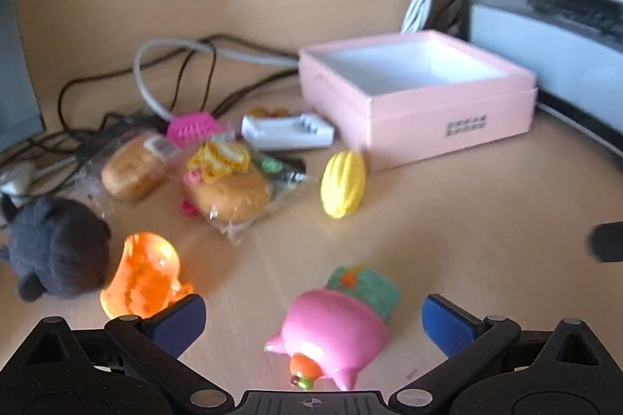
Query: Tell me how wide the yellow corn toy near x=342, y=184 is. Give it in mm. A rough figure will do. Answer in JSON.
Result: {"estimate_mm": 32}
Query: quick check: the white charger near x=287, y=131 or the dark plush near x=58, y=249 closer to cam? Answer in JSON.
Result: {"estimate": "dark plush"}
Query: The yellow corn toy near x=342, y=184 vs the orange toy near x=141, y=275, which is nearer the lens? Answer in JSON.
Result: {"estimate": "orange toy"}
Query: Give an estimate of the overall length of the yellow corn toy near x=342, y=184. Give it in mm. A rough figure will do. Answer in JSON.
Result: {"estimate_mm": 49}
Query: Estimate depth: the open pink box near x=417, y=90. Give it in mm. A rough figure will do. Answer in JSON.
Result: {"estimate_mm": 253}
